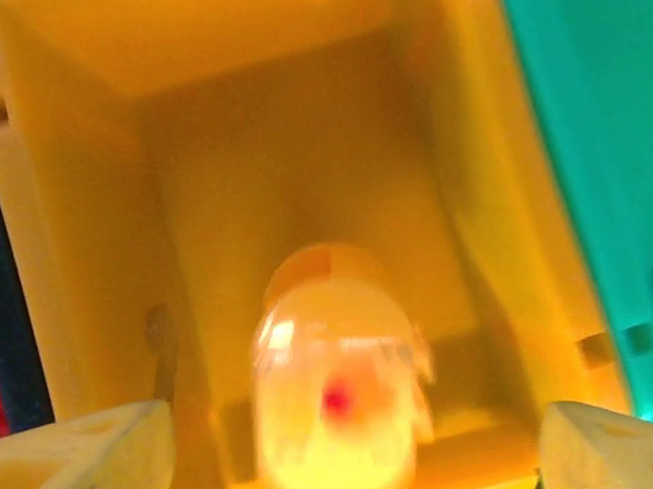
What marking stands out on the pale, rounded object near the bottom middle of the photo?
It has a small, blurry pinkish-red spot.
Depth ordering question: the spot at (38,136) in front of the spot at (475,196) relative to the camera?
yep
Could you estimate how far the spot at (336,414) is from the camera?
13.8 cm
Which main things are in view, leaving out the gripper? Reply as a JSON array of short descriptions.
["yellow-orange plastic bin", "pale rounded object with a reddish spot", "teal-green plastic object", "dark object at the left edge"]
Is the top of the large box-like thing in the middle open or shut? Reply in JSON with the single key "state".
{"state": "open"}
Tell me whether the yellow-orange open plastic bin near (90,175) is closer to the camera than the spot at (443,175).
yep
